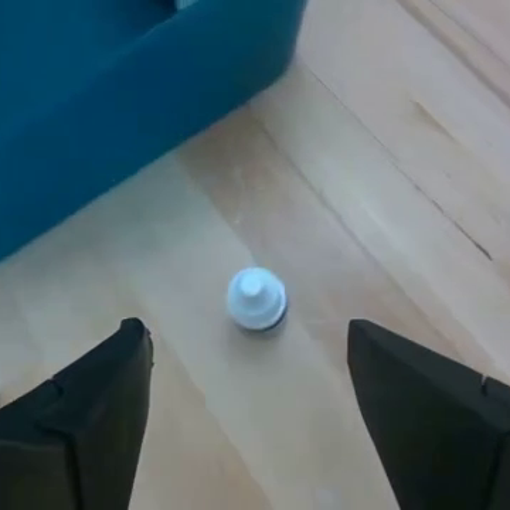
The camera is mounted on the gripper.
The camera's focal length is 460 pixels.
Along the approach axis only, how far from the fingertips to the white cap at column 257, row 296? Approx. 2.7 centimeters.
